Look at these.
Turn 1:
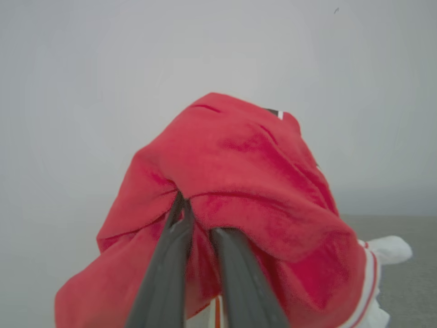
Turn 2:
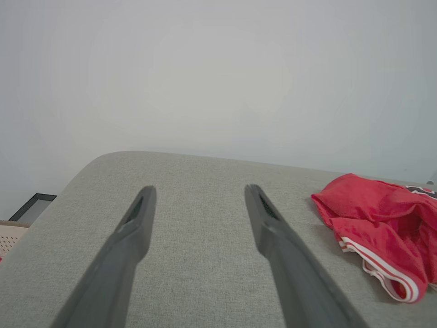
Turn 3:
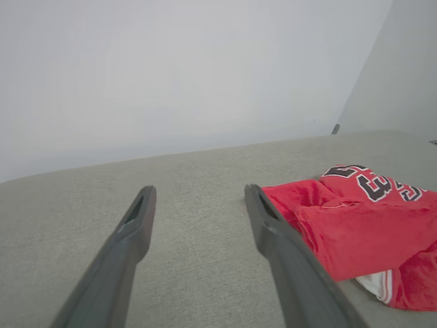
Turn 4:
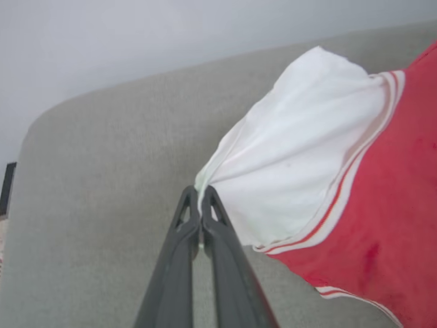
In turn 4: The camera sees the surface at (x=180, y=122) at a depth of 326 mm.
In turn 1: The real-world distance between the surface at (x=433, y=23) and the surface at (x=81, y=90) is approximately 617 mm.
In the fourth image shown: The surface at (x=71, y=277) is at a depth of 238 mm.
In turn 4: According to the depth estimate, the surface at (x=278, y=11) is 439 mm from the camera.
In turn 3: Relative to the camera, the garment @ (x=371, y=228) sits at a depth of 286 mm.
